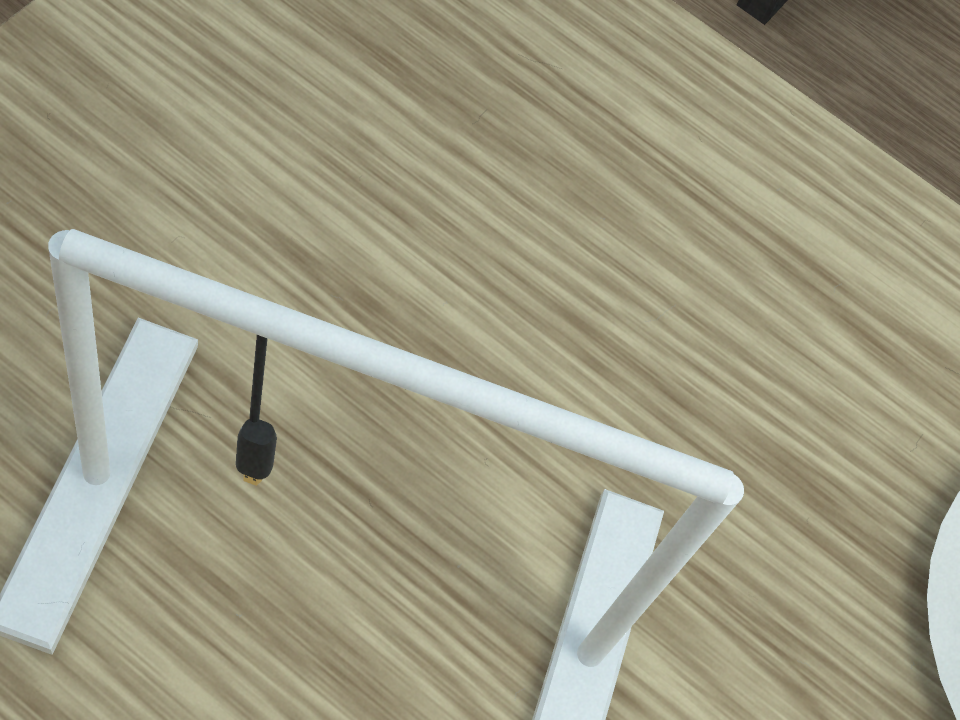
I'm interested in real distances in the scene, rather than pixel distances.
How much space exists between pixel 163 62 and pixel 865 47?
146.1 centimetres

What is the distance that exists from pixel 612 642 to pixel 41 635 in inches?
9.51

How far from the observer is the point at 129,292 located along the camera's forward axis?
74.9 cm

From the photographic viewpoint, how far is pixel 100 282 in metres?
0.749

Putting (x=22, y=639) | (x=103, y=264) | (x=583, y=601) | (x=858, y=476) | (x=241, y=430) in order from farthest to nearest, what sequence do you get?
1. (x=858, y=476)
2. (x=583, y=601)
3. (x=22, y=639)
4. (x=241, y=430)
5. (x=103, y=264)

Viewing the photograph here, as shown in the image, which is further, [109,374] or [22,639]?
[109,374]

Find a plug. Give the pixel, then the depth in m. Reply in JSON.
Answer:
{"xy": [255, 450], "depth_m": 0.589}

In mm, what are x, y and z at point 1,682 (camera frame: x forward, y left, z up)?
(658, 203, -137)

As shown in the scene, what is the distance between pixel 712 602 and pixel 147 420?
275 mm

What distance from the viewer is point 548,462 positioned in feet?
2.448

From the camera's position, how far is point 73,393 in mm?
610

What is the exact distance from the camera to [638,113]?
33.44 inches

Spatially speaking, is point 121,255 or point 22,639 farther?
point 22,639

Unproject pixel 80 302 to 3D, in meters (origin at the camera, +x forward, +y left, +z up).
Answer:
(0.543, 0.140, 0.020)

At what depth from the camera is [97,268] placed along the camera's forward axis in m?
0.513

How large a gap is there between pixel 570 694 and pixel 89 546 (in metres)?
0.220

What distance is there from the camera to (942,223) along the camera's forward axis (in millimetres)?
851

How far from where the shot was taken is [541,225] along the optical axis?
2.645ft
